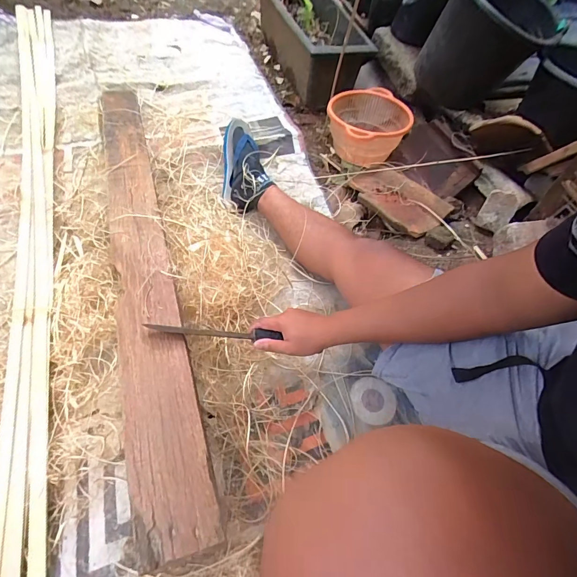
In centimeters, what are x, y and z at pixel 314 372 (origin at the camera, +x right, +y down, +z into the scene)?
(4.8, 15.9, 69.7)

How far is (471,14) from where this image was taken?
907 millimetres

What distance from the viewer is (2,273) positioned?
2.646ft

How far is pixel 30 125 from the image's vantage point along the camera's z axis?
1042 millimetres

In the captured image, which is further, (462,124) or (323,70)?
(323,70)

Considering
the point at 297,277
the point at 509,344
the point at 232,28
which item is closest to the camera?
the point at 509,344

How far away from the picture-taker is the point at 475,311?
46.9 cm

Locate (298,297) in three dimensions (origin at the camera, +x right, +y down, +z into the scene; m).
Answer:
(0.022, 0.019, 0.792)

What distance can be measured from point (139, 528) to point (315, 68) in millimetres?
1210

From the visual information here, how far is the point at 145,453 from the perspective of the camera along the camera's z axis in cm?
49.2

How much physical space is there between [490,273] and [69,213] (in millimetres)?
916

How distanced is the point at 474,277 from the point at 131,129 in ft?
3.189

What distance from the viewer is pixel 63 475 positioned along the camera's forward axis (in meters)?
0.571

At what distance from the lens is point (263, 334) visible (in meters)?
0.639

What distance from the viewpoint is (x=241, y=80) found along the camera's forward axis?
1307mm

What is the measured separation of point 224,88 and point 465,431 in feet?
4.170

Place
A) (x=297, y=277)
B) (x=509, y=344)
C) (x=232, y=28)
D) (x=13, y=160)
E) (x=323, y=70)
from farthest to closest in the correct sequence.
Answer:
(x=232, y=28) > (x=323, y=70) > (x=13, y=160) > (x=297, y=277) > (x=509, y=344)

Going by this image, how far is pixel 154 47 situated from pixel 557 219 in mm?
1402

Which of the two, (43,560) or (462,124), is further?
(462,124)

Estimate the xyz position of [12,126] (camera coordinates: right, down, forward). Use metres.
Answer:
(-0.805, -0.473, 1.076)

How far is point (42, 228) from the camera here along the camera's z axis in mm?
843

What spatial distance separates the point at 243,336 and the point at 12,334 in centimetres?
44.6

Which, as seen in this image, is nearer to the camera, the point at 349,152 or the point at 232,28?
the point at 349,152
